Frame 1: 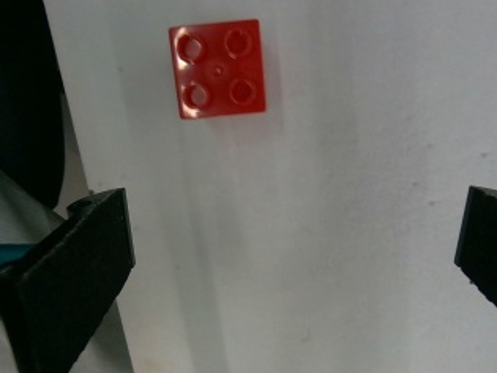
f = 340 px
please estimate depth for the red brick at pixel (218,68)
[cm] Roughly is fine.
12 cm
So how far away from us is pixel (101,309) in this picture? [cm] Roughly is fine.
8 cm
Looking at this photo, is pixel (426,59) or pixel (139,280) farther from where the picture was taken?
pixel (139,280)
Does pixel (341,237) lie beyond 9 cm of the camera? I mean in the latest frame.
yes
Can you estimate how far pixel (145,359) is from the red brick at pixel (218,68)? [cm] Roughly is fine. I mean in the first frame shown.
16 cm
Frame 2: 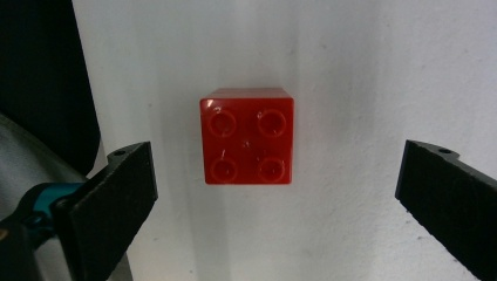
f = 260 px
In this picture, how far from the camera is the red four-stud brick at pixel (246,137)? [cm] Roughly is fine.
9 cm
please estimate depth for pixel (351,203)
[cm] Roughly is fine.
14 cm
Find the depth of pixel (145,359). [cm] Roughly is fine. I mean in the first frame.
19 cm
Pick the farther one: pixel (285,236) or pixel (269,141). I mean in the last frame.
pixel (285,236)
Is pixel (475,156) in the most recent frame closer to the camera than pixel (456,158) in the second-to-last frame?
yes
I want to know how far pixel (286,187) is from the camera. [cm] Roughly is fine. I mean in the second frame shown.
14 cm
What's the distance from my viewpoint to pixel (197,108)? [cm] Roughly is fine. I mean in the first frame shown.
12 cm
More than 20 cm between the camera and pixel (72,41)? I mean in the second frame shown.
yes
